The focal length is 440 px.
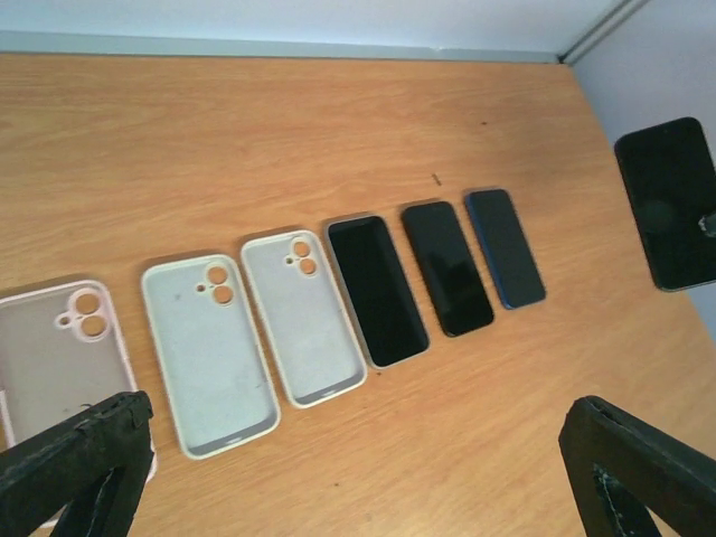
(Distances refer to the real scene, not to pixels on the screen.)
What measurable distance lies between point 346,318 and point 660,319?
489mm

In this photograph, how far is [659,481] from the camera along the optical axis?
2.54 inches

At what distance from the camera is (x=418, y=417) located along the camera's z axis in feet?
1.329

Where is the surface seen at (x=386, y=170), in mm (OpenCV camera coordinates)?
(36, -106, 489)

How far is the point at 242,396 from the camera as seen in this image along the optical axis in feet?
1.126

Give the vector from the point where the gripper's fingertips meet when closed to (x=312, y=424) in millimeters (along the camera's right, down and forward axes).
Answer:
(-35, 98, 267)

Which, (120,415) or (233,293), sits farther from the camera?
(233,293)

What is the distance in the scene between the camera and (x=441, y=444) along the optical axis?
406mm

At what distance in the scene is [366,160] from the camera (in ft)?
1.583

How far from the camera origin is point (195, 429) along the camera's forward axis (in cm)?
32.2

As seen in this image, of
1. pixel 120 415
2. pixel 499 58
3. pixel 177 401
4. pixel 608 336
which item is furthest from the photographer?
pixel 499 58

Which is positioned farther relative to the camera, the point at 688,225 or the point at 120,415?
the point at 688,225

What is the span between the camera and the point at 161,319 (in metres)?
0.338

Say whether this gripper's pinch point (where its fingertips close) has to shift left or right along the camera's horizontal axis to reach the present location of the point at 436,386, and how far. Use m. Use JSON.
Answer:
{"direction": "right", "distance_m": 0.079}

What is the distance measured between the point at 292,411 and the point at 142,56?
1.164 ft

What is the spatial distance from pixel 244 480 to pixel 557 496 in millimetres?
318

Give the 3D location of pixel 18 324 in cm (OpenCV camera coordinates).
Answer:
(-23.2, 4.1, 29.9)

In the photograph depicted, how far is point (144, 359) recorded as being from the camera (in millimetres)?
327

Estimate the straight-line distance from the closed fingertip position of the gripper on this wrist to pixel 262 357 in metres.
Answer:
0.276

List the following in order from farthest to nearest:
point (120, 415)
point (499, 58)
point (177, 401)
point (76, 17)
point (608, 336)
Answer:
point (499, 58) > point (608, 336) > point (76, 17) > point (177, 401) > point (120, 415)

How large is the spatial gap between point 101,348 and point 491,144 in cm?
50.4

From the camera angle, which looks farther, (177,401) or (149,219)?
(149,219)

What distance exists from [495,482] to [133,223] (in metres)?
0.402

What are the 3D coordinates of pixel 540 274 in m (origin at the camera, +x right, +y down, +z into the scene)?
(0.228, 0.011, 0.534)

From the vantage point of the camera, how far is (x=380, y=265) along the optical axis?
1.425 ft

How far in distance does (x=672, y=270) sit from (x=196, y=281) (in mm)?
409

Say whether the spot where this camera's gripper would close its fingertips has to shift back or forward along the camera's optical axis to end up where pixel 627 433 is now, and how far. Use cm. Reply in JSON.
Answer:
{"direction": "back", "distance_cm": 2.2}
